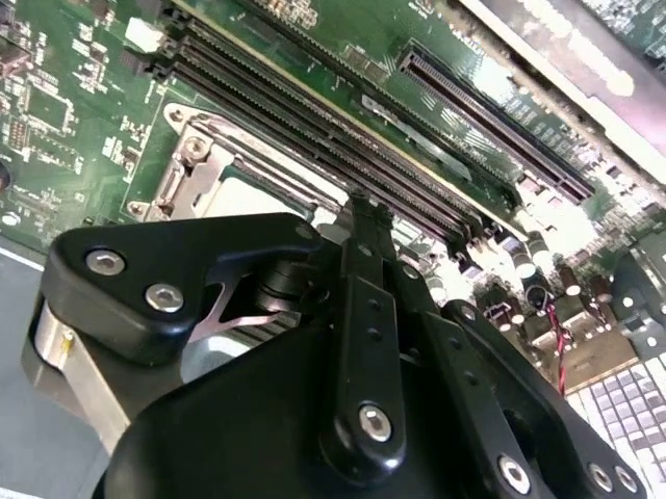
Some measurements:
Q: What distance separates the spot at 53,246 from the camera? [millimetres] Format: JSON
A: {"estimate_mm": 71}
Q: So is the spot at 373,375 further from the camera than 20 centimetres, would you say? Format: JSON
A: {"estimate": false}
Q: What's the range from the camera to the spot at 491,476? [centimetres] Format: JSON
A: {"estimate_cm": 6.1}
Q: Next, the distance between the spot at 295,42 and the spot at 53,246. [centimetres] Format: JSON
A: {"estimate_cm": 9.7}
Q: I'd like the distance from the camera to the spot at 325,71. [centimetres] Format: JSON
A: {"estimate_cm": 13.1}
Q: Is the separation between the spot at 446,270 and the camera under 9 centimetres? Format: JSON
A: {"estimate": false}
